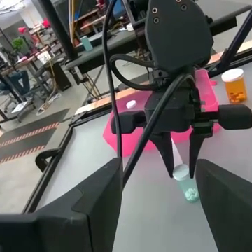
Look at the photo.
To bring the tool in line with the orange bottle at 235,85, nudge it right.
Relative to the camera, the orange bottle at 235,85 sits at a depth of forty-eight centimetres.
